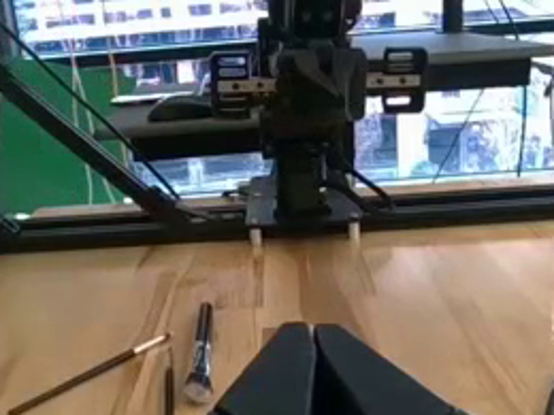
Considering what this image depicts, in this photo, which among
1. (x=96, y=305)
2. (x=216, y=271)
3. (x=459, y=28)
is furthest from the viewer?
(x=459, y=28)

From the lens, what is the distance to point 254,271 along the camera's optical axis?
0.67m

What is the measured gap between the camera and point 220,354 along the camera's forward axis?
51.6 centimetres

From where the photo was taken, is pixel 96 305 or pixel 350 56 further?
pixel 96 305

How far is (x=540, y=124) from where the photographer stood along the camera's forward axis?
321.4 centimetres

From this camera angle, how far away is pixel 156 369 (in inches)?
19.67

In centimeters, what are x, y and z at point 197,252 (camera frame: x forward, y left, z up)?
(73.0, 8.5, -4.8)

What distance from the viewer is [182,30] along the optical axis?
11.061 feet

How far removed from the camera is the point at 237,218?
768 mm

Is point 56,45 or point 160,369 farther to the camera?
point 56,45

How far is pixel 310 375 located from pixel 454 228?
0.70m

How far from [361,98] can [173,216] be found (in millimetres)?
277

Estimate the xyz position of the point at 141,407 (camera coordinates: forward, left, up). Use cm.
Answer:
(45.1, 8.9, -13.2)

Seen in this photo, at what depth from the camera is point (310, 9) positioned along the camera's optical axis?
58.4 centimetres

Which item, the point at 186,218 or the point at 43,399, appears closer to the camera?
the point at 43,399

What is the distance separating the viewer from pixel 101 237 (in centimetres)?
76.0

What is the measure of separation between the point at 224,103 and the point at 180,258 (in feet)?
0.67

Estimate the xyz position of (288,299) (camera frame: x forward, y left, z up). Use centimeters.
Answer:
(60.3, -1.0, -8.0)

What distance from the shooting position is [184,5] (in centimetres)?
334.6

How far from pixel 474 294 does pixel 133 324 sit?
288mm

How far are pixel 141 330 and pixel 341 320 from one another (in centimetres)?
16.3

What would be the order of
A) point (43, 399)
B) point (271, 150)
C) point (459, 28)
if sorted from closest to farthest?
point (43, 399) → point (271, 150) → point (459, 28)

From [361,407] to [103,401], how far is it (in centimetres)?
42.0
